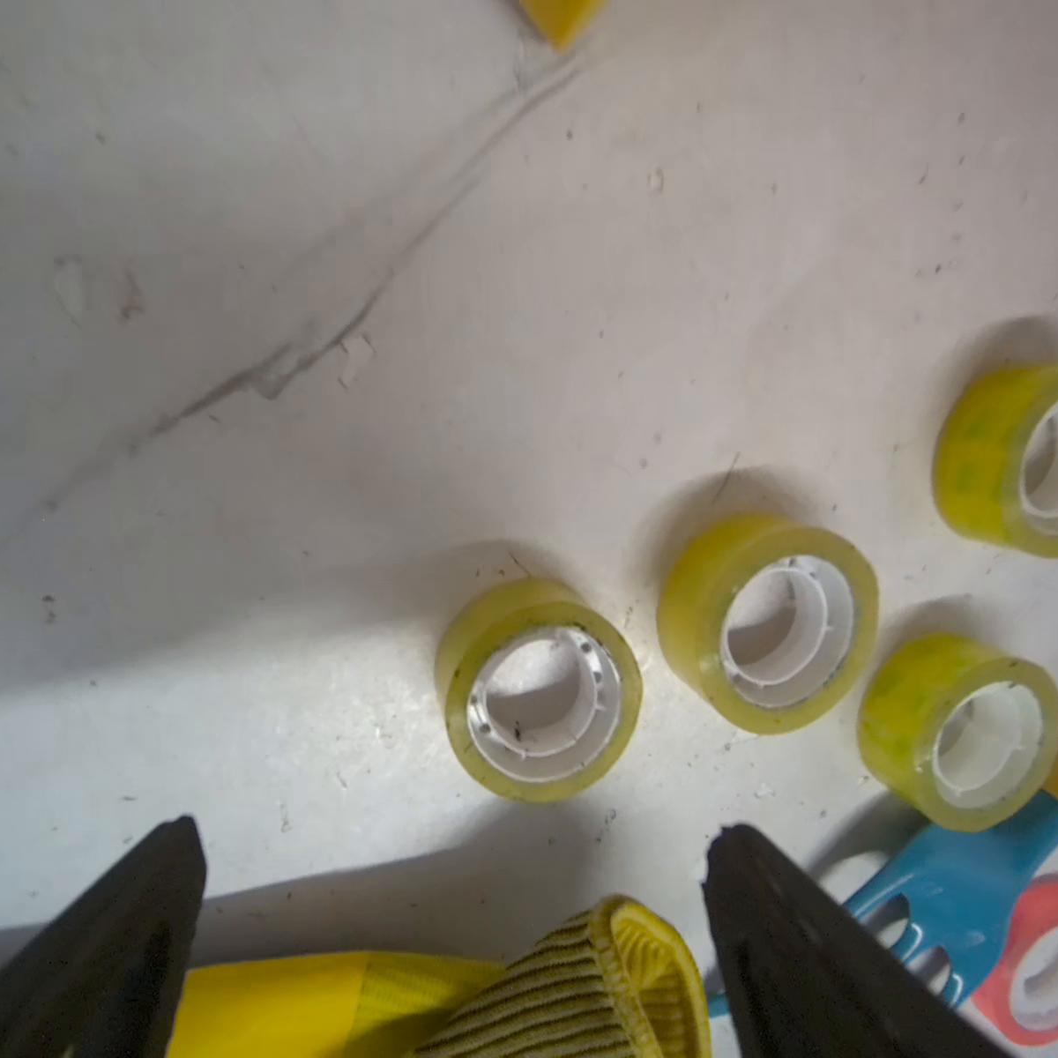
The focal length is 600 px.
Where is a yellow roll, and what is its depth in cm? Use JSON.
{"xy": [1002, 446], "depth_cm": 14.6}
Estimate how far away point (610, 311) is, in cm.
13.7
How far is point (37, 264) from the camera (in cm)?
11.5
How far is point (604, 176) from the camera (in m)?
0.131
